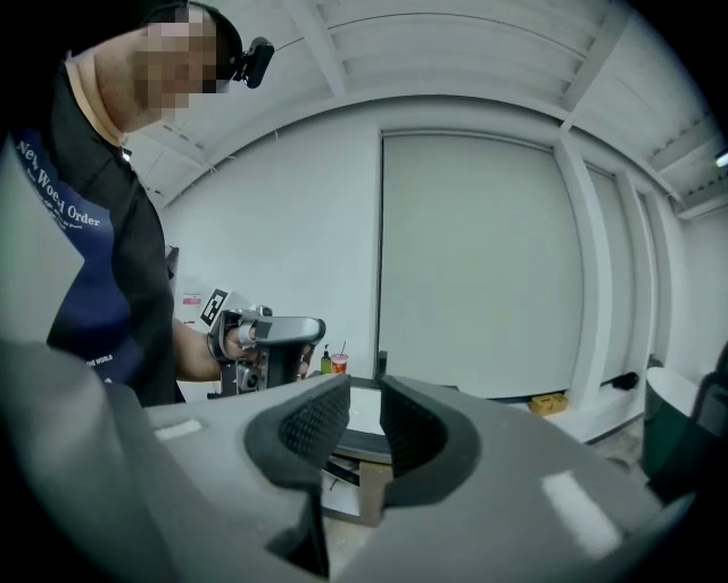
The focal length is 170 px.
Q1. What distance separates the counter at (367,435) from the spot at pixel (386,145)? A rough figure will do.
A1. approximately 175 cm

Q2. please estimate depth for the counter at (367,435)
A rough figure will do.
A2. approximately 46 cm

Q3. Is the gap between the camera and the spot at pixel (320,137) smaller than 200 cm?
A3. yes

